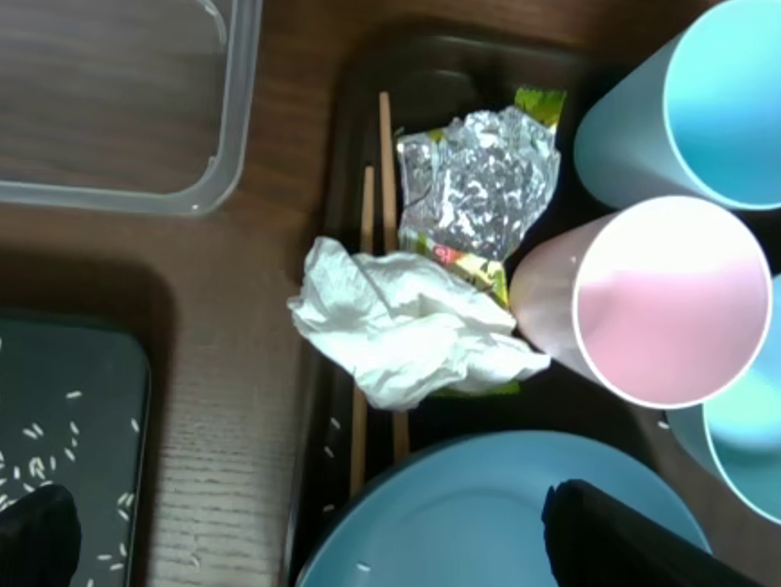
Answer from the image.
Seen in the photo, is the white napkin @ [411, 330] positioned left or right of the pink cup @ [643, 290]?
[a] left
[b] right
a
In this wrist-camera shot, is the light blue cup @ [724, 126] to the right or the left of the black tray @ [450, 71]?
[a] left
[b] right
b
Hey, if I want the gripper to line up with the light blue cup @ [724, 126], should it head down or up in the picture?
[a] up
[b] down
a
